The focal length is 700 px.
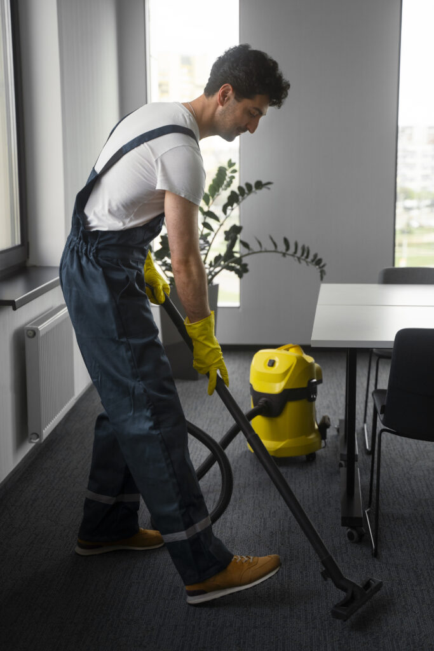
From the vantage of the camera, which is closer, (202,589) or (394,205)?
(202,589)

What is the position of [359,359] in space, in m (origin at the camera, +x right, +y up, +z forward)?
(0.93, -0.22, 4.55)

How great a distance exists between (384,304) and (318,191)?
2.01 m

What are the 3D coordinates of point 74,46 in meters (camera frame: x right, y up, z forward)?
(-0.70, 1.37, 3.43)

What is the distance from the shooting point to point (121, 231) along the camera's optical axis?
1842 millimetres

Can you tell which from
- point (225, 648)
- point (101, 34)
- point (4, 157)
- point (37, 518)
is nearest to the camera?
point (225, 648)

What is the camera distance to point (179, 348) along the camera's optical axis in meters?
4.18

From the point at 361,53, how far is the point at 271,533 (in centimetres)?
327

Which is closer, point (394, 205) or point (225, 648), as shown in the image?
point (225, 648)

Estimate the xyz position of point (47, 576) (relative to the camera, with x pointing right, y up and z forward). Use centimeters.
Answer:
(-50, -74, 206)

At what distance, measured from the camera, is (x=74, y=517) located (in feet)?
7.94

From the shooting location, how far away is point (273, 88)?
1822 mm

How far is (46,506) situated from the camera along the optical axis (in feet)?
8.19

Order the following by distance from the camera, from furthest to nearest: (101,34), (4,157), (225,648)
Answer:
(101,34) → (4,157) → (225,648)

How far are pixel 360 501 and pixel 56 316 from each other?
1.44 m

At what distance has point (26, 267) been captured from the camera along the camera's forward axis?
3.28 m

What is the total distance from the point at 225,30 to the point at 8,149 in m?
2.07

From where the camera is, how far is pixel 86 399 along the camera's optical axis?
3.76 metres

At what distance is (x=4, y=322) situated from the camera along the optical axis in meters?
2.55

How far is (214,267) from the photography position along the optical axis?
161 inches

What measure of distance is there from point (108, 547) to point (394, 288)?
1.70 metres

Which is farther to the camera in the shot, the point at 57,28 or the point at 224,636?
the point at 57,28

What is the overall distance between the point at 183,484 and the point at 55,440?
1.45 meters
